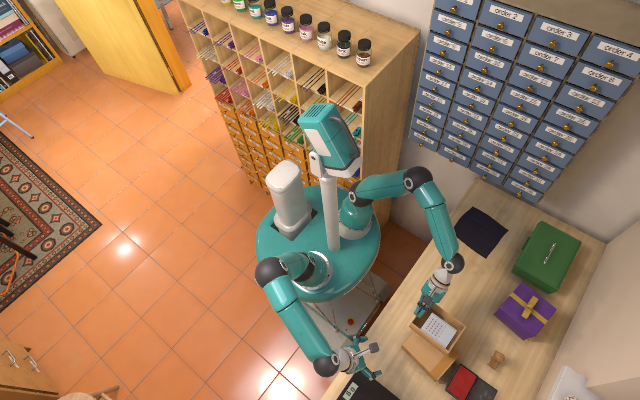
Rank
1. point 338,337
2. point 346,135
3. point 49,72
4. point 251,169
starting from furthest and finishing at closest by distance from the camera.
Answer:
point 49,72 → point 251,169 → point 338,337 → point 346,135

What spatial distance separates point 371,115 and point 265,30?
52.8 centimetres

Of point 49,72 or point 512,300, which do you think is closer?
point 512,300

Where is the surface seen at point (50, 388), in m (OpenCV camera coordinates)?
(-1.469, 1.028, 2.109)

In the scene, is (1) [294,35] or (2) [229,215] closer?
(1) [294,35]

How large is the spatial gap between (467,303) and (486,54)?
0.91 m

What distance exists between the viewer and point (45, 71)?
3753mm

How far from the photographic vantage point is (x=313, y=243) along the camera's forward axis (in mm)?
1654

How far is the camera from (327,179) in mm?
1171

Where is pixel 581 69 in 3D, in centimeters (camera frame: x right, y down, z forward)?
(68.1, -34.0, 100.7)

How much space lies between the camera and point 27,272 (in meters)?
2.66

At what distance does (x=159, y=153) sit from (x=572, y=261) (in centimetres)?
287.6

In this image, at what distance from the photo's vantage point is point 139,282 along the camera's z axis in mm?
2567

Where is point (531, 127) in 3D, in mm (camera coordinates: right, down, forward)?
(671, -230, 1228)

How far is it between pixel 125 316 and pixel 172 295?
1.010 ft

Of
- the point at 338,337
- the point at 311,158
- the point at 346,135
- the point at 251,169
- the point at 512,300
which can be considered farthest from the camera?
the point at 251,169

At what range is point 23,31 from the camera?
11.265 feet

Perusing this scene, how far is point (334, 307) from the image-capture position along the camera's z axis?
7.122 ft

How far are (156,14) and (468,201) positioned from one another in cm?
264.9

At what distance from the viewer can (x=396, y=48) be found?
1.39m

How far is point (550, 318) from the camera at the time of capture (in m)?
1.45

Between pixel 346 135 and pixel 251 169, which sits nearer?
pixel 346 135

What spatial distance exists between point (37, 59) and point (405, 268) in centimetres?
383.9
